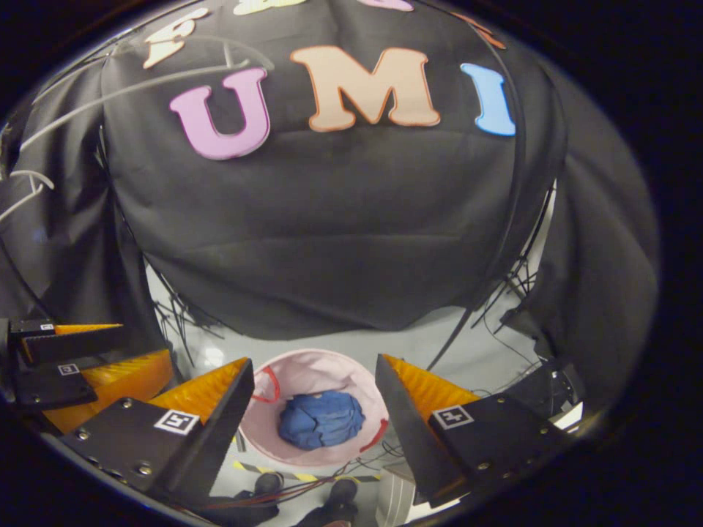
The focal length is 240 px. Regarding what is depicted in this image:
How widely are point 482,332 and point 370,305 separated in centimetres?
90.4

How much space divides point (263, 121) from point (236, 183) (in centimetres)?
20.8

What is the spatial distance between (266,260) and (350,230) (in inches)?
10.60

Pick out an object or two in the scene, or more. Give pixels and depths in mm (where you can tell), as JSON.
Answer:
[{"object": "black cloth wall", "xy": [339, 241], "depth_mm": 673}, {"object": "pale empty hanger", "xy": [17, 193]}]

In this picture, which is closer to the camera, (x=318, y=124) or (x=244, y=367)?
(x=244, y=367)

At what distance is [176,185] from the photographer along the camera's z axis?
0.496m

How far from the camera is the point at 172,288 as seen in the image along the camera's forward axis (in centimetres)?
71.9

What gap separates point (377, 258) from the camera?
0.724m

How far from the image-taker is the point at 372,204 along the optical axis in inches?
24.51

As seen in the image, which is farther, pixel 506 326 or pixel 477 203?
pixel 506 326

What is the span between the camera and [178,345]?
87.3cm

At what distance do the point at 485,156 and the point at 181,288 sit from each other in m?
1.153

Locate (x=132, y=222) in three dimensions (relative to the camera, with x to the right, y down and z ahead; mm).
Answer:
(-693, -161, 497)

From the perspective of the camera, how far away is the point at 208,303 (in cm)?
77.5

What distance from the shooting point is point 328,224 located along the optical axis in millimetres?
638

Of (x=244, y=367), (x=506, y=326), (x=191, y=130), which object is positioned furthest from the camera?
(x=506, y=326)

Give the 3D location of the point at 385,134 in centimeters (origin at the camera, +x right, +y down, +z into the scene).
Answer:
(10.2, -37.1, 51.1)

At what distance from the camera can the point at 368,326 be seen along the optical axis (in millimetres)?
1038
